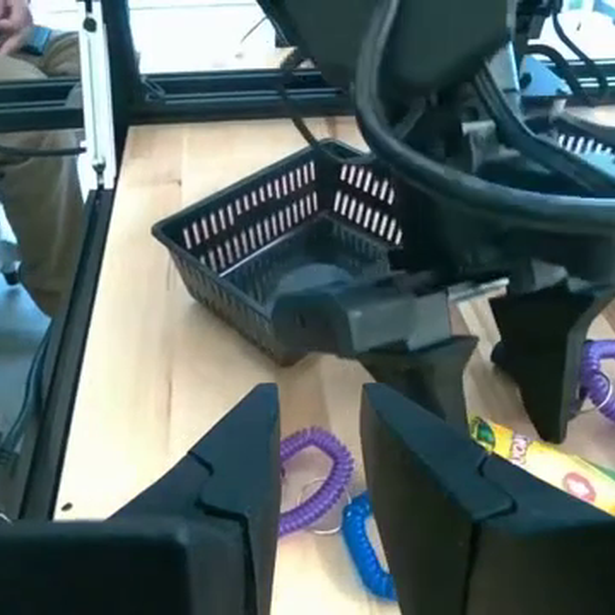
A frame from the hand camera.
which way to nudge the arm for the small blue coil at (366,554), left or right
Hmm, right.
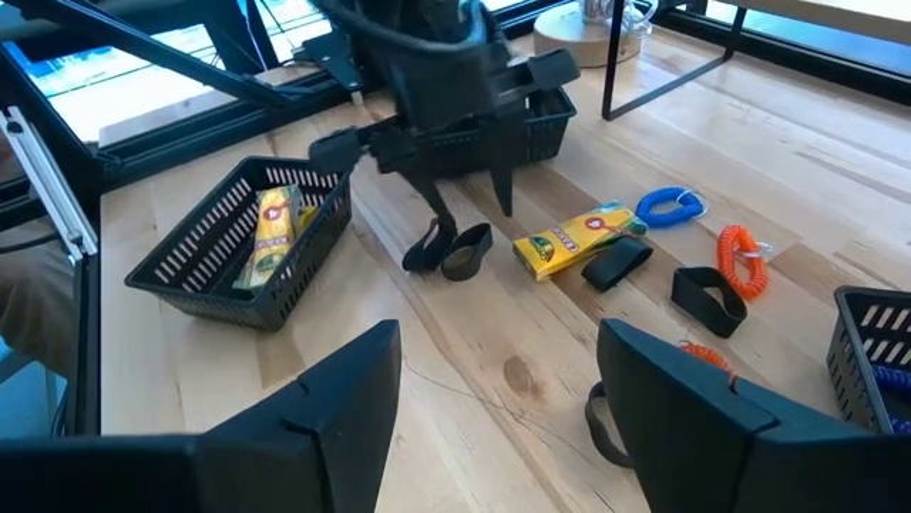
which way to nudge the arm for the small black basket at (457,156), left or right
Hmm, left.
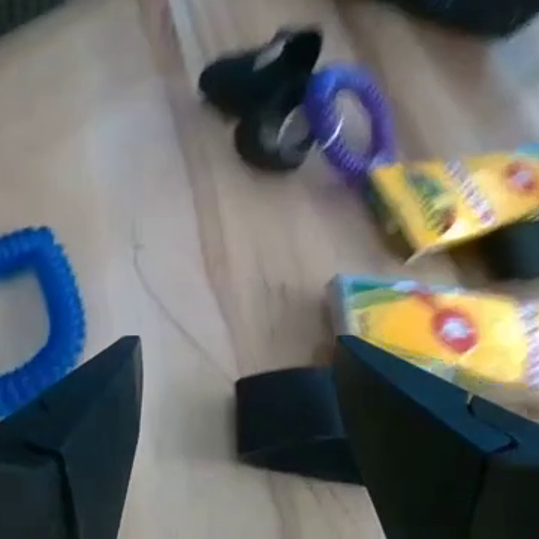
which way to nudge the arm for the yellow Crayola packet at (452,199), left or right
Hmm, right.
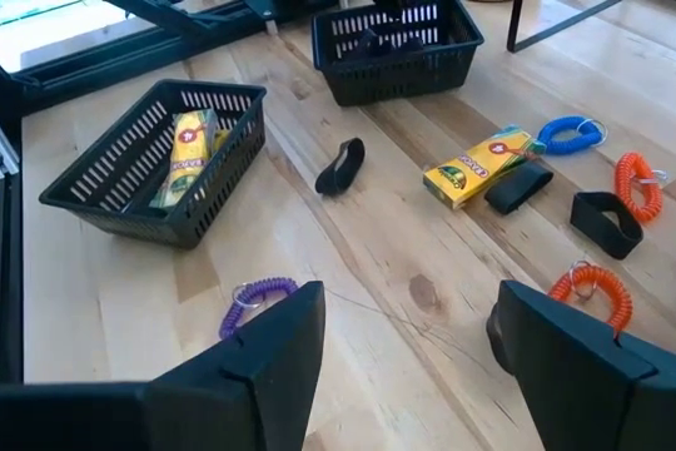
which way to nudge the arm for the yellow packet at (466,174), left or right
Hmm, right.
